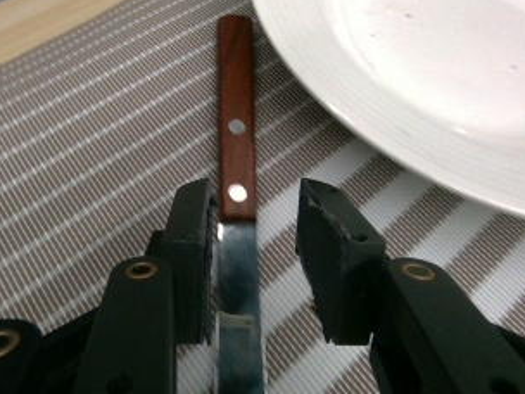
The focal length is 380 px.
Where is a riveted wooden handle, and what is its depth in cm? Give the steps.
Pixel: (237, 121)
Opposite edges: (220, 118), (253, 118)
Size in pixels = 253 - 220 = 33 px
Actual size: about 1.3 cm
Depth = focal length * actual size / size in pixels = 380 * 1.3 / 33 = 15.0 cm
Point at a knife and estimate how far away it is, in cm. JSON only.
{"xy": [239, 310], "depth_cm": 11.3}
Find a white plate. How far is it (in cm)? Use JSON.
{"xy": [439, 61], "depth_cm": 16.3}
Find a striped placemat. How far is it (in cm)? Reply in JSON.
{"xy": [45, 152], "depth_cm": 14.3}
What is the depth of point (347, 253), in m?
0.072
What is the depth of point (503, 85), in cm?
15.8
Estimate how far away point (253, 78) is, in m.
0.156
